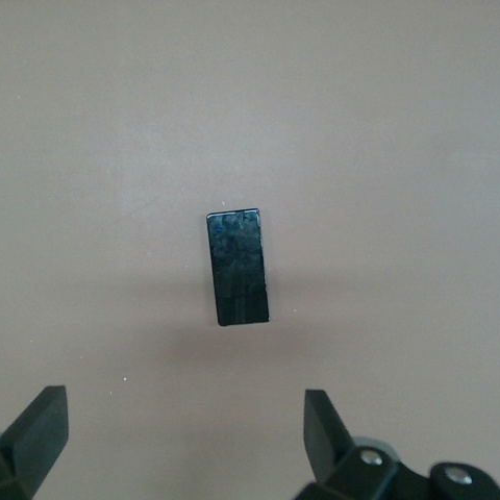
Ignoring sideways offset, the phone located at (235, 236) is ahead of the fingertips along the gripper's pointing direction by 391 millimetres.
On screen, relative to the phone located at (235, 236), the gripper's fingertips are lower.
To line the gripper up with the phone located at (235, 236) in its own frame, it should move 41 millimetres to the right and 35 millimetres up.
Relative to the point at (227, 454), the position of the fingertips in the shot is higher.
